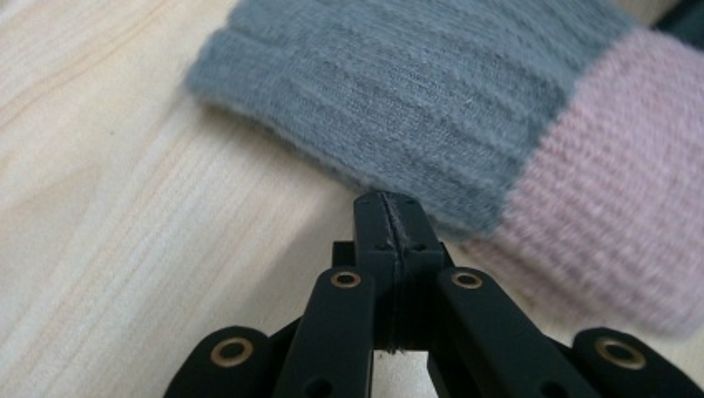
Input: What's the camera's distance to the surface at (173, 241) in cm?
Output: 10.5
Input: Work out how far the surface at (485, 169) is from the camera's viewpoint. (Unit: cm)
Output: 10.6
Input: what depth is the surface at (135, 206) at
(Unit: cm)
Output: 10.6
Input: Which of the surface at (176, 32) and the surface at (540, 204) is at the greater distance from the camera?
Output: surface at (176, 32)
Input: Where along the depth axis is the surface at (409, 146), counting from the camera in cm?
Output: 11.2
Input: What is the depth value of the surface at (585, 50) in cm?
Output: 10.6
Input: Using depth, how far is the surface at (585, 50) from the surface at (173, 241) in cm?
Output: 13.4
